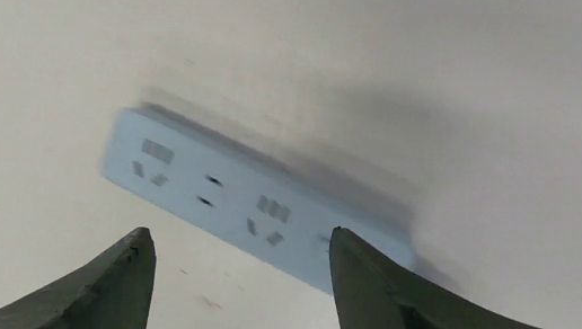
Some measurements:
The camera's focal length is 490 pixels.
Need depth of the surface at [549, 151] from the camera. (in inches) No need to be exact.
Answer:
10 inches
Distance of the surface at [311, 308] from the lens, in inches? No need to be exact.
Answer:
11 inches
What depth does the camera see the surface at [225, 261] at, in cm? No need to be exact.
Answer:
29 centimetres
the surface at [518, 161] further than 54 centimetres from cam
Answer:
no
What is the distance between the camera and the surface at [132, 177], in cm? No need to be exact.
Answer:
26 centimetres
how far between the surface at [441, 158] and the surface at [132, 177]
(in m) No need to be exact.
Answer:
0.16 metres
